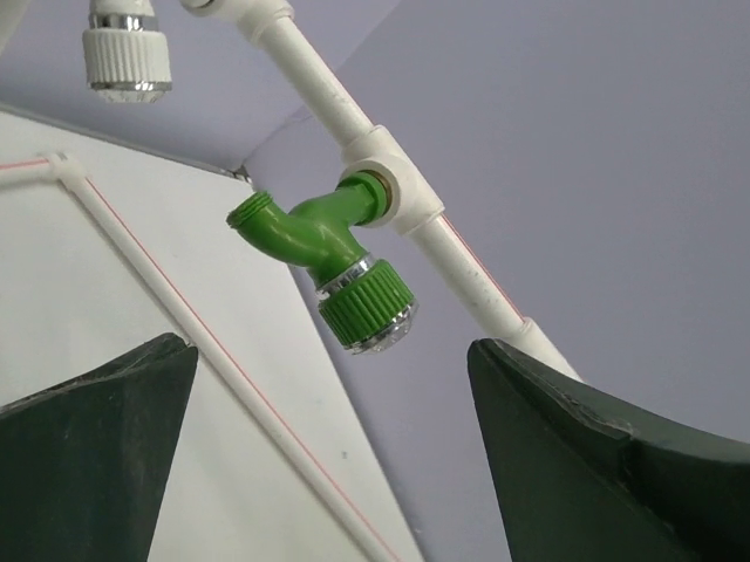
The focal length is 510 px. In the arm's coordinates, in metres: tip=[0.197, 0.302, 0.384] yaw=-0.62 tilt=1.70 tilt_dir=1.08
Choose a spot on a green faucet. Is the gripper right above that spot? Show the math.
Green faucet: pixel (368, 305)
Where the gripper would land: below the image
Offset right in the image ≈ 0.032 m
Offset up in the image ≈ 0.047 m
Image right, in the arm's axes = (cos(yaw), sin(yaw)) = (cos(-0.62), sin(-0.62)) = (0.814, -0.581)
Image up, in the arm's axes = (-sin(yaw), cos(yaw)) = (0.581, 0.814)
Move = offset right × image right + offset up × image up = 0.032 × (0.814, -0.581) + 0.047 × (0.581, 0.814) = (0.053, 0.020) m
Target = tip + move = (0.197, 0.302) + (0.053, 0.020) = (0.250, 0.322) m
Distance to move = √(0.053² + 0.020²) = 0.057 m
Lined up (within 0.02 m)? 0.057 ≥ 0.02, so no
